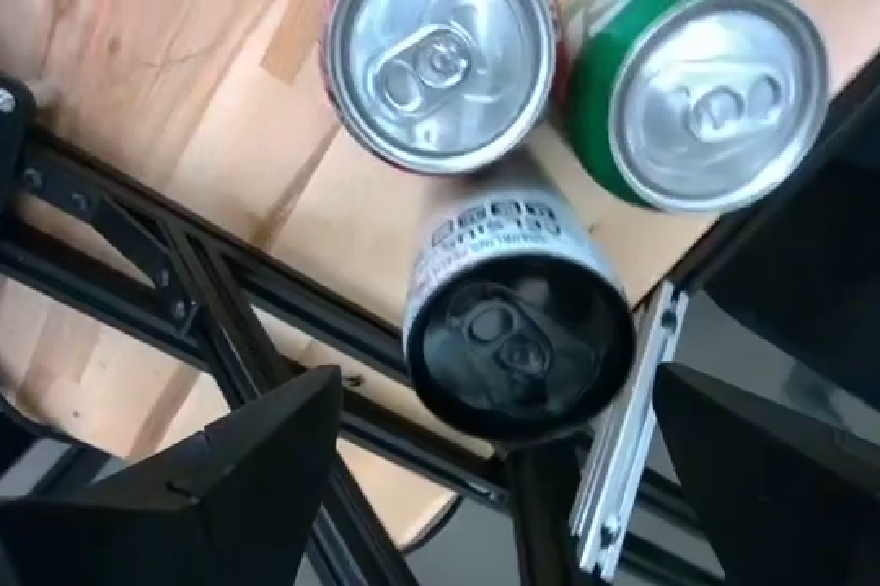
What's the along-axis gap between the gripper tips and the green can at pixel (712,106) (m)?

0.045 m forward.

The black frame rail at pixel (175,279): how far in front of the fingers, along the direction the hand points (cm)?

11.9 cm along the approach axis.

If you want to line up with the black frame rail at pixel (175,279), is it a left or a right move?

Left, that's it.

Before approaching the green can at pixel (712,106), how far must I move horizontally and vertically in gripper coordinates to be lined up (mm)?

The gripper should go 55 mm right and 56 mm up.

